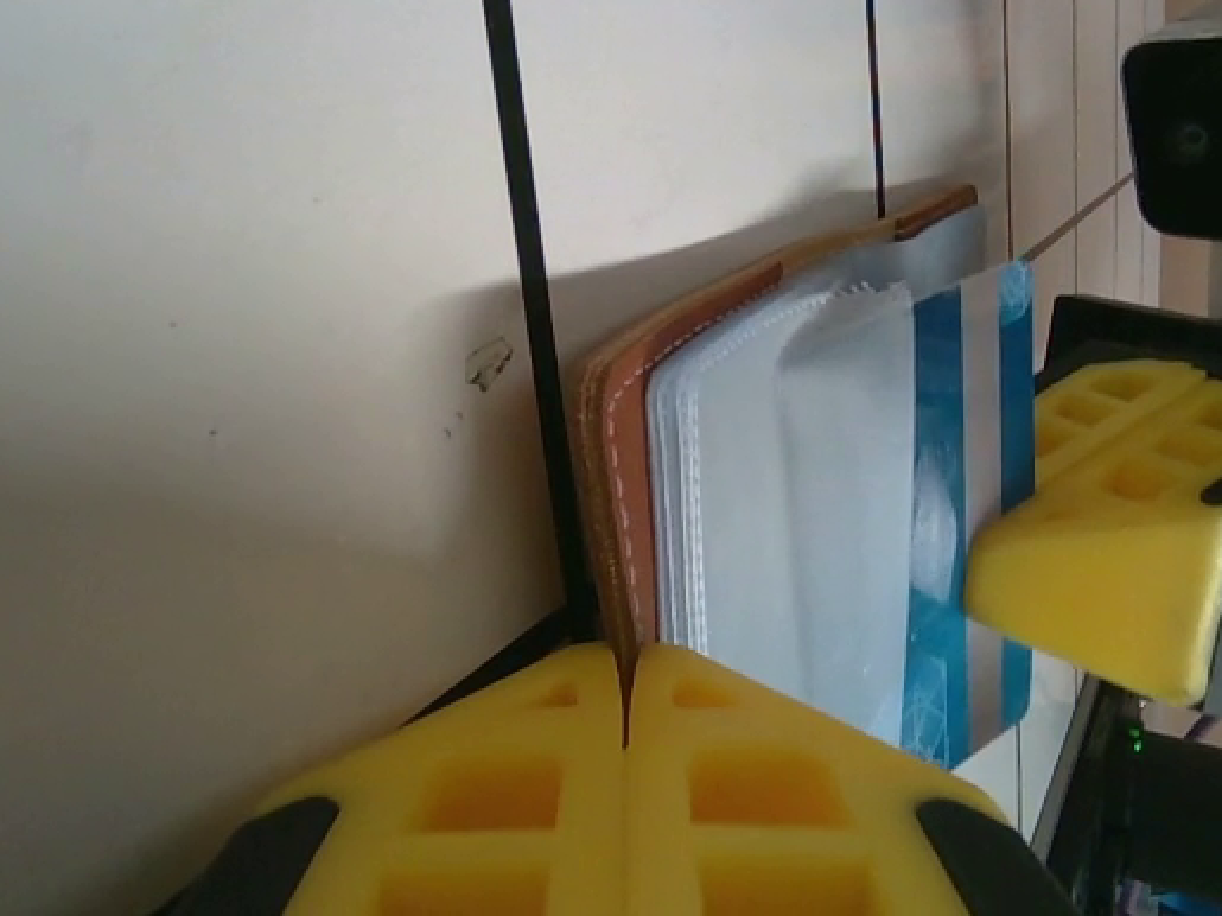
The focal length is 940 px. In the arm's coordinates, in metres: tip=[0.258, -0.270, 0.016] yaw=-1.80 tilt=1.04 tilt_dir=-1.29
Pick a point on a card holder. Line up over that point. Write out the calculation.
Card holder: pixel (618, 421)
Where the gripper would land: (551, 673)
Error right in the image: about -0.003 m
Error up in the image: about 0.028 m
Image right, in the arm's axes = (cos(yaw), sin(yaw)) = (cos(-1.80), sin(-1.80)) = (-0.227, -0.974)
Image up, in the arm's axes = (-sin(yaw), cos(yaw)) = (0.974, -0.227)
Move = error right * image right + error up * image up = -0.003 * (-0.227, -0.974) + 0.028 * (0.974, -0.227) = (0.028, -0.003) m
Goal = tip + move = (0.258, -0.270) + (0.028, -0.003) = (0.286, -0.273) m
Length of the move = sqrt(0.028^2 + (-0.003)^2) = 0.028 m
Lined up before the move (within 0.02 m)? 0.028 >= 0.02, so no
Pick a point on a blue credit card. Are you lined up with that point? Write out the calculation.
Blue credit card: pixel (971, 492)
Where the gripper would land: (551, 673)
Error right in the image: about 0.075 m
Error up in the image: about 0.010 m
Image right, in the arm's axes = (cos(yaw), sin(yaw)) = (cos(-1.80), sin(-1.80)) = (-0.227, -0.974)
Image up, in the arm's axes = (-sin(yaw), cos(yaw)) = (0.974, -0.227)
Move = error right * image right + error up * image up = 0.075 * (-0.227, -0.974) + 0.010 * (0.974, -0.227) = (-0.007, -0.075) m
Goal = tip + move = (0.258, -0.270) + (-0.007, -0.075) = (0.251, -0.345) m
Length of the move = sqrt((-0.007)^2 + (-0.075)^2) = 0.075 m
Lined up (within 0.02 m)? 0.075 >= 0.02, so no
